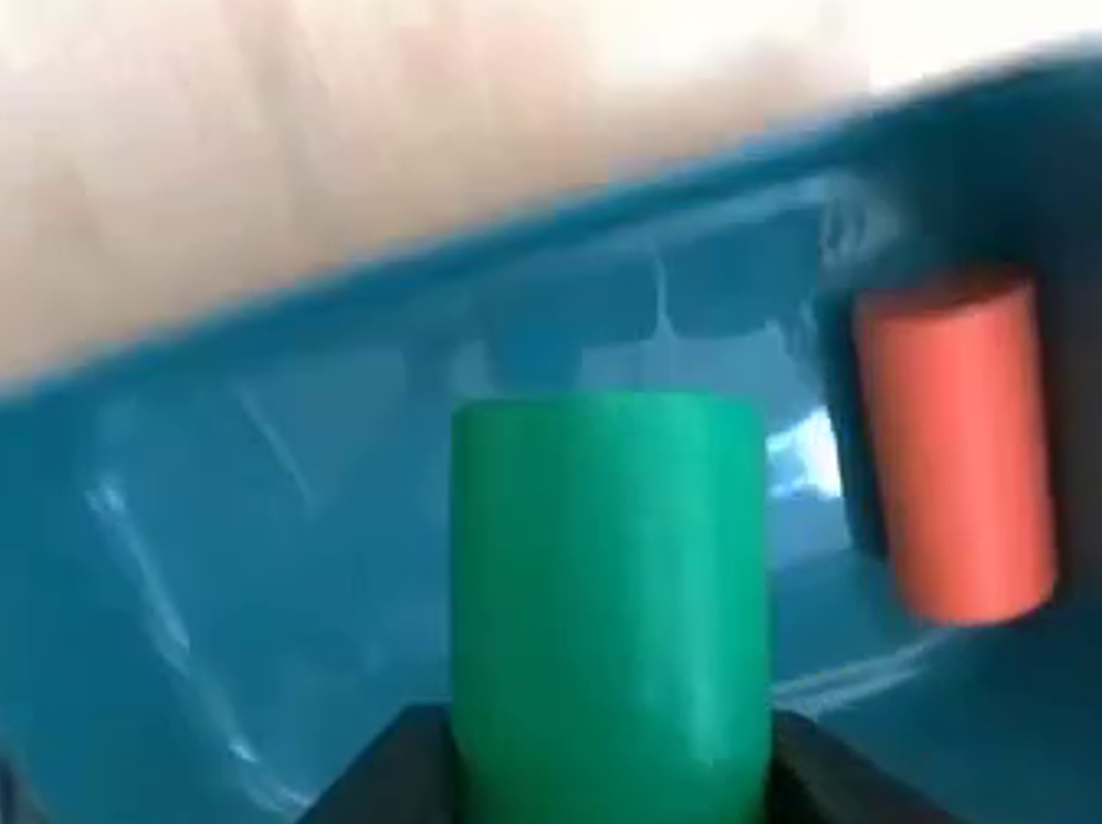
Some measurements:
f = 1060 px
Q1. If the green cylinder block at (609, 629) and the orange cylinder at (959, 449) were swept leftward together in the camera's view, which of the green cylinder block at (609, 629) or the orange cylinder at (959, 449) would be at the back, liable to be bumped from behind?
A1. the orange cylinder

Q2. Would a robot that believes the orange cylinder at (959, 449) is further left than the green cylinder block at (609, 629) in this view be mistaken?
A2. yes

Q3. If a portrait-mode effect kept the foreground crisp and blurred the background, which of the green cylinder block at (609, 629) or the orange cylinder at (959, 449) would end up sharper?
A3. the green cylinder block

Q4. If the left half of the photo were blacked out, could you still see the part of the teal tray at (276, 534)?
A4. no

Q5. Suppose a depth sensor's output is colored so far things are bright and near things are dark. Which of the green cylinder block at (609, 629) or the orange cylinder at (959, 449) shows up brighter?
A5. the orange cylinder

